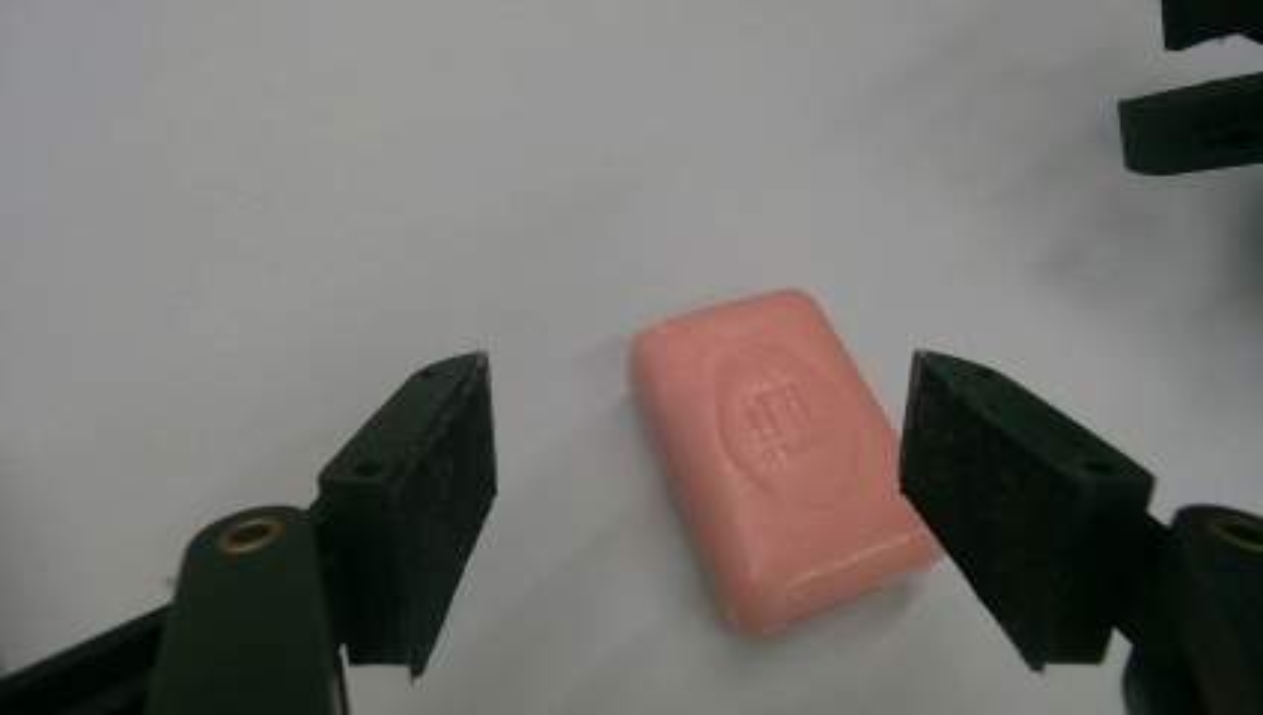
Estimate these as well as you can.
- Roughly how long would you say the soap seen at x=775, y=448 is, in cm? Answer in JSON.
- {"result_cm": 7.5}
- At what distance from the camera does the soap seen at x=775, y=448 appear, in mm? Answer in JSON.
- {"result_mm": 145}
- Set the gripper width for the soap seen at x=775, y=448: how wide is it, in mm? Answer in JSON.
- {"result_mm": 52}
